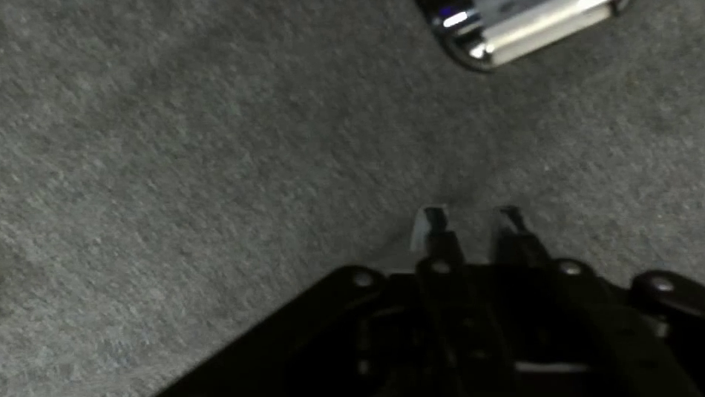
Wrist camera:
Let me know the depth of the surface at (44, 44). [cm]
17 cm or so.
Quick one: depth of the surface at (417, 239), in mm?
The camera is 170 mm from the surface at (417, 239).
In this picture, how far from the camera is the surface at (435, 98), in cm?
It's roughly 18 cm from the lens.
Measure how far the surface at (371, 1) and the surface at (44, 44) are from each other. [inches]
roughly 4 in
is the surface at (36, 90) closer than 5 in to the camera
nope
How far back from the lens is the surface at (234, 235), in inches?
Roughly 8 in.
